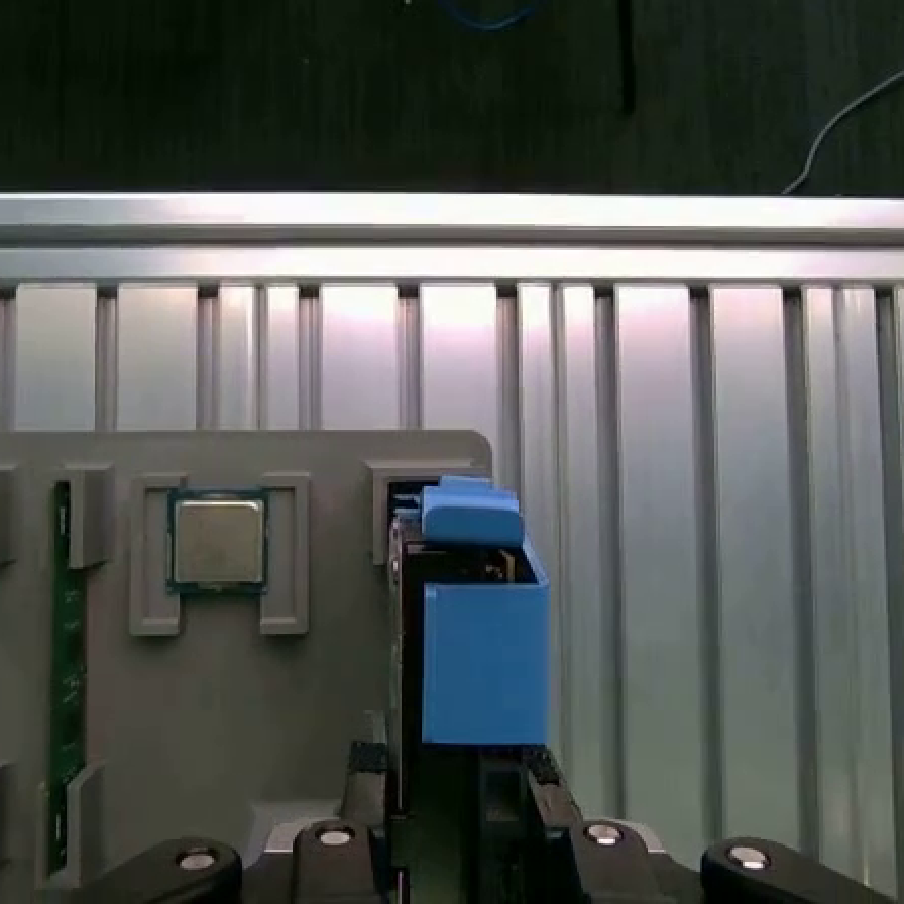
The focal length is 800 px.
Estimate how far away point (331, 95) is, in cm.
113.1
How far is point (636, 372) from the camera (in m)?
0.322
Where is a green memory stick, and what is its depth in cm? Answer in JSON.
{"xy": [67, 683], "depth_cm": 28.2}
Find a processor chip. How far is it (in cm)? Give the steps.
Position in the image: (216, 537)
Edges: (217, 493), (217, 590)
Size in the image = 590 − 493 = 97 px
Actual size ≈ 3.5 cm
Distance from the camera = focal length × actual size ÷ size in the image = 800 × 3.5 ÷ 97 = 28.9 cm
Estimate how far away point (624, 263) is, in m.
0.322
